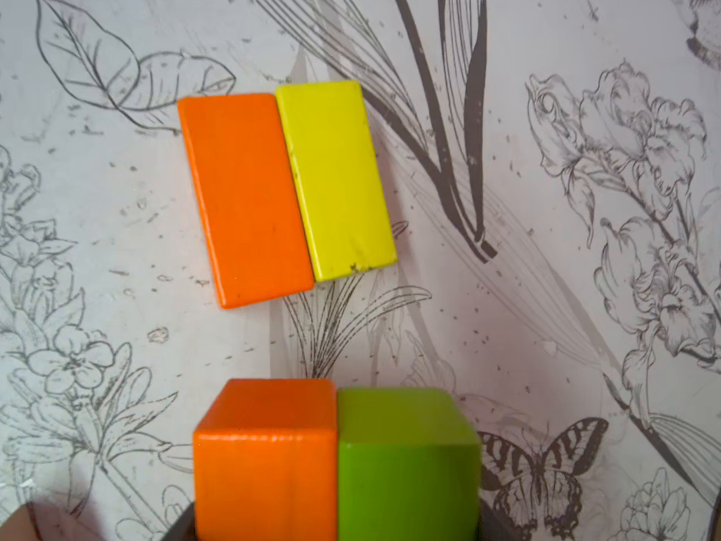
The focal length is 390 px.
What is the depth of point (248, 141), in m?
0.12
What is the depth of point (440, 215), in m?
0.17
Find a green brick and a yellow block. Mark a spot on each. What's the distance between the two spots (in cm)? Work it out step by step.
Green brick: pixel (408, 442), depth ≈ 7.9 cm
Yellow block: pixel (346, 224), depth ≈ 12.7 cm
Gap in the image plane ≈ 5.2 cm
Depth gap = 12.7 - 7.9 = 4.8 cm
Distance = sqrt(gap in the image plane^2 + depth gap^2) = sqrt(5.2^2 + 4.8^2) = 7.1 cm
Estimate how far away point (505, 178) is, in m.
0.18
